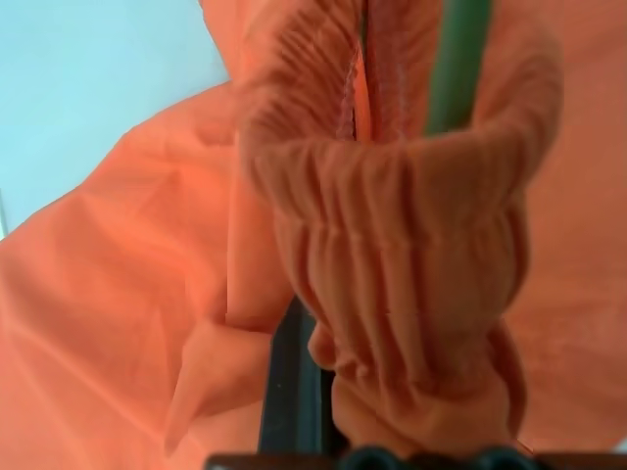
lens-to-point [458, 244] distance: 7 cm
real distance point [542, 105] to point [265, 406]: 8 cm
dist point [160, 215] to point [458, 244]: 9 cm
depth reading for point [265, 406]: 6 cm
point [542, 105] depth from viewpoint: 8 cm
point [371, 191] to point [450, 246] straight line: 2 cm
